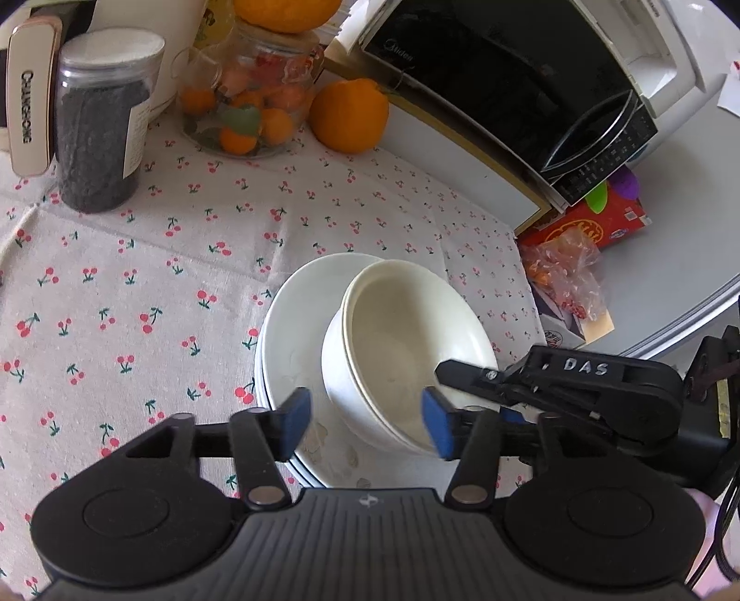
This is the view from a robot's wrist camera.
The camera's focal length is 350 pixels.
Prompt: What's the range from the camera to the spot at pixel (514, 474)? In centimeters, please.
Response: 29.0 centimeters

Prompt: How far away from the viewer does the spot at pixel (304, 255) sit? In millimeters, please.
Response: 278 millimeters

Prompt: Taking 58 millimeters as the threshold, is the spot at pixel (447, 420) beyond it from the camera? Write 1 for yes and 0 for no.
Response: 1

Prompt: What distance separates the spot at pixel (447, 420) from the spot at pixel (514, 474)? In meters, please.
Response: 0.253 meters

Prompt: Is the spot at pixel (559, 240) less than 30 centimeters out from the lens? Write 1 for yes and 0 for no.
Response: 0

